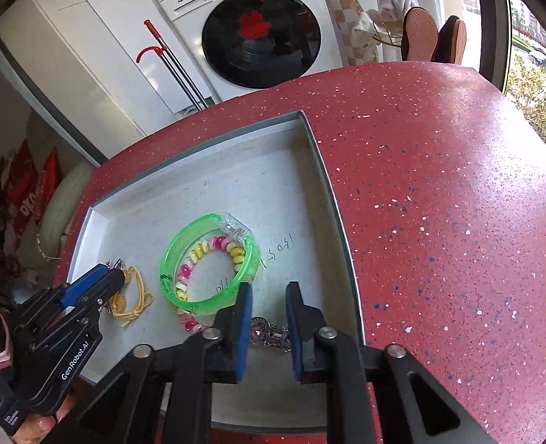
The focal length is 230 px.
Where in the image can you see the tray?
(321,156)

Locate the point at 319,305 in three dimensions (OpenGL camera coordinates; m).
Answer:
(0.027, -0.048, -0.125)

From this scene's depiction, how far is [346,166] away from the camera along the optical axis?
174mm

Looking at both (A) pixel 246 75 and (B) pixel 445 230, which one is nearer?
(B) pixel 445 230

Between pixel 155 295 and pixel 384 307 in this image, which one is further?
pixel 155 295

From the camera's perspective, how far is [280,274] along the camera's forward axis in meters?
0.143

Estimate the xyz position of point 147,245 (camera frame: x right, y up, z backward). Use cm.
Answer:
(-12.2, -2.2, -20.0)

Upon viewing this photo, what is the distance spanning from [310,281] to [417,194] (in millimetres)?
99

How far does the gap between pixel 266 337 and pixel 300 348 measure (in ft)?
0.180

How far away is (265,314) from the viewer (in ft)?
0.434

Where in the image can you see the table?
(441, 201)

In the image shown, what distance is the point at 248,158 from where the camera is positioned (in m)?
0.206

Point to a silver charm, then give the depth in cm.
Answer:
(269, 334), 12.0 cm

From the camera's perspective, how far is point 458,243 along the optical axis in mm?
114

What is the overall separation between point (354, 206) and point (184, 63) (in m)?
1.053

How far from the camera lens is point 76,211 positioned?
1.131 feet

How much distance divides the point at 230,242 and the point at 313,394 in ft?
0.371

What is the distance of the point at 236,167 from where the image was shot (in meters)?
0.208

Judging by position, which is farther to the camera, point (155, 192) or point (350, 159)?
point (155, 192)

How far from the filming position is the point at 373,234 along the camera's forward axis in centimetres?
14.0
